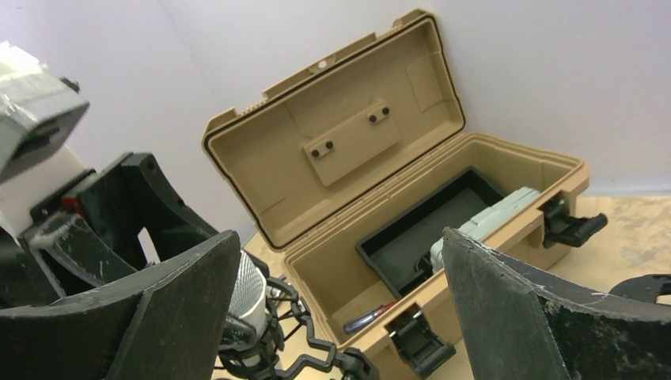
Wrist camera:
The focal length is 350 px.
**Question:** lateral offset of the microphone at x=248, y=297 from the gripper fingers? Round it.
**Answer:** Left: 0.06m.

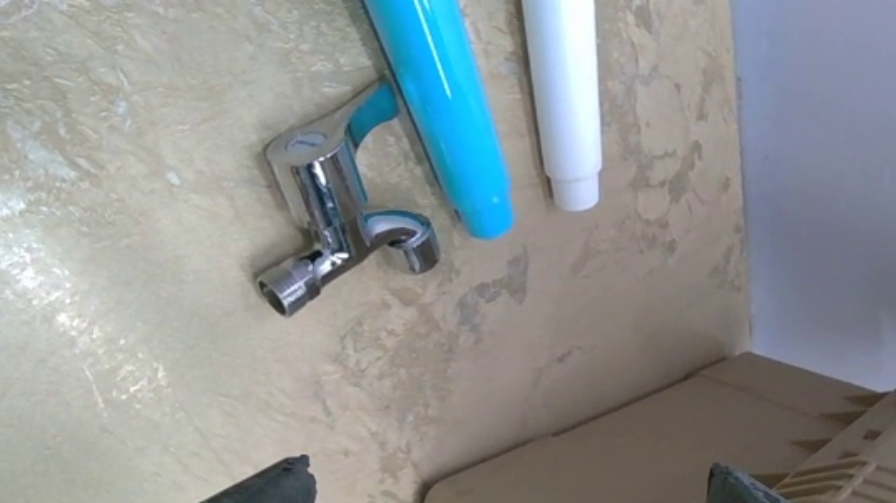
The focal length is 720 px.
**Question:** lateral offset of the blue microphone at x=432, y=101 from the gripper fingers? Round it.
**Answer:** Left: 0.04m.

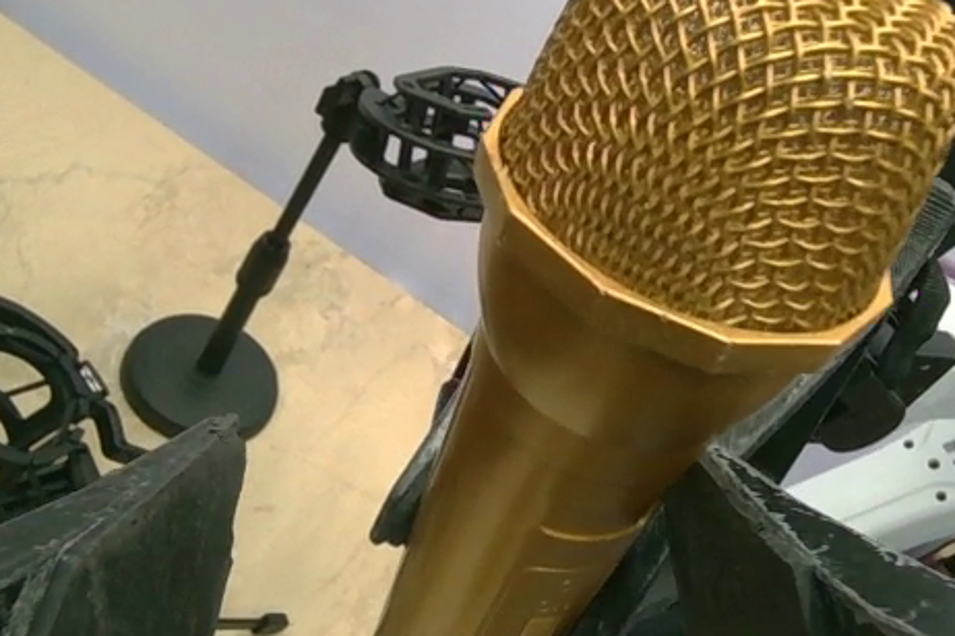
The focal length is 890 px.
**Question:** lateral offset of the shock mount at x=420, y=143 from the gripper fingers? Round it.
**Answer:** Left: 0.03m.

